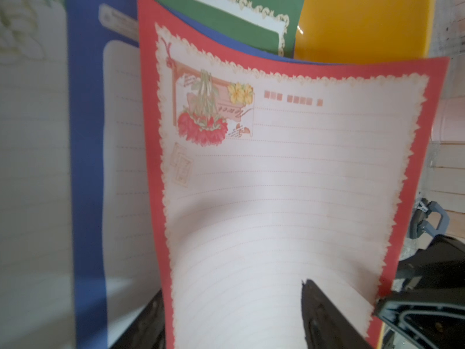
Along the approach axis only, how far from the fingertips to the blue sheet at 85,150? In centimeters, please.
Answer:
0.7 centimetres
Along the approach axis only, how far from the fingertips to the red-bordered sheet at 281,181?
Options: 3.0 centimetres | 4.9 centimetres
Answer:
4.9 centimetres
Please state the horizontal and vertical adjustment that aligns the gripper's axis with the blue sheet at 85,150.
Options: 5.7 centimetres right / 6.4 centimetres up | 5.7 centimetres right / 6.4 centimetres down | 5.7 centimetres left / 6.4 centimetres down | 5.7 centimetres left / 6.4 centimetres up
Answer:
5.7 centimetres left / 6.4 centimetres up
What left/right and up/down correction puts the red-bordered sheet at 281,181 dead ahead of the jaws?
Options: 2.8 centimetres right / 3.0 centimetres up | 2.8 centimetres right / 3.0 centimetres down | 2.8 centimetres left / 3.0 centimetres up | 2.8 centimetres left / 3.0 centimetres down
Answer:
2.8 centimetres right / 3.0 centimetres up
